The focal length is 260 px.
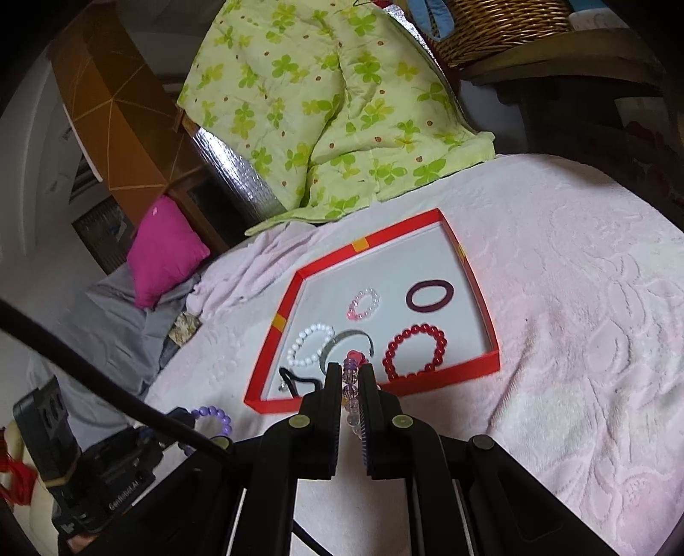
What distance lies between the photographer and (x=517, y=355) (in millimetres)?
182

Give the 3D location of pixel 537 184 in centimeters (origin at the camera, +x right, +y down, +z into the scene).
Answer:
(32.1, -19.7, 32.3)

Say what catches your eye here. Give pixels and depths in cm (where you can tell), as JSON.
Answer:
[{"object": "red bead bracelet", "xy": [414, 352]}, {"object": "black hair tie", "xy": [292, 378]}, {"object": "shallow red box lid", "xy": [443, 328], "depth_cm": 23.7}, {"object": "purple bead bracelet", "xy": [213, 417]}, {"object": "white bead bracelet", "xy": [308, 344]}, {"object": "pink bead ring", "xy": [364, 303]}]

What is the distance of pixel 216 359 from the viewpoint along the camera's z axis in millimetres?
452

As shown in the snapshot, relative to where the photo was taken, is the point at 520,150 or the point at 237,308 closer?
the point at 237,308

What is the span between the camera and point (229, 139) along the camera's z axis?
0.81 metres

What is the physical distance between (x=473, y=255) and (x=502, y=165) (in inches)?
12.95

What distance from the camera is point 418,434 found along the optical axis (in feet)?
0.23

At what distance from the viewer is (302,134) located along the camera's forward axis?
73.5 cm

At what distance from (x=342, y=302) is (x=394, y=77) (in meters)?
0.79

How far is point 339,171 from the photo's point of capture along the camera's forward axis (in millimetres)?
761

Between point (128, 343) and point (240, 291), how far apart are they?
49.9 cm

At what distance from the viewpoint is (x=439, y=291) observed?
0.901 feet

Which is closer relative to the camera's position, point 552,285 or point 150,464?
point 150,464

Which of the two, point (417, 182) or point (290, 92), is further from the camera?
point (290, 92)

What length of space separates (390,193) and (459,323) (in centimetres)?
46.7

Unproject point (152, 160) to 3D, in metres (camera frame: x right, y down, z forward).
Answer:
(-0.784, -0.571, 0.728)

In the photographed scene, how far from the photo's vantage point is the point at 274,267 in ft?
2.06
